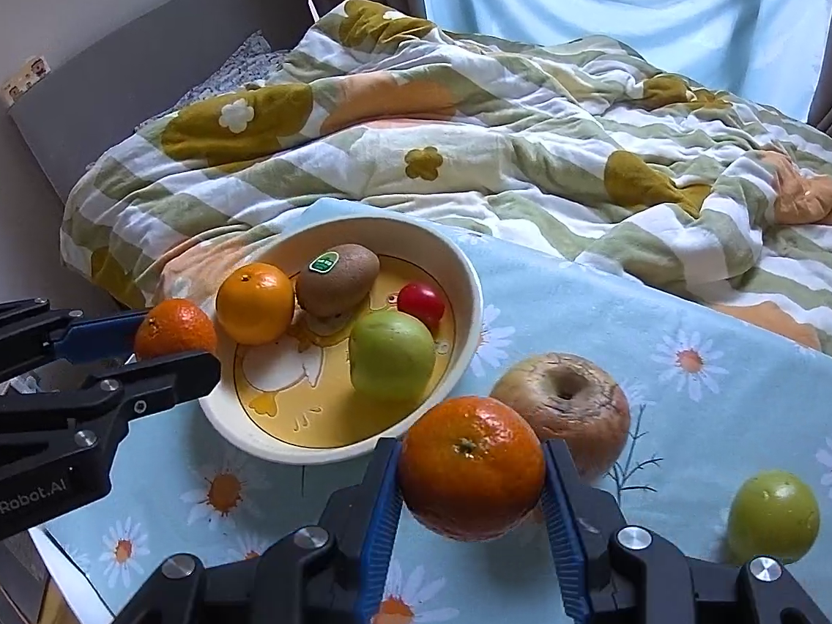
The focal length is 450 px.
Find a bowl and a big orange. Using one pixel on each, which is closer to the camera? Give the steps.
Bowl: pixel (285, 403), depth ≈ 27.5 cm
Big orange: pixel (472, 459), depth ≈ 10.3 cm
Depths: 10.3 < 27.5
Answer: big orange
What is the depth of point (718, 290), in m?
0.533
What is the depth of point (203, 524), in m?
0.233
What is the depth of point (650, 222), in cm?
51.5
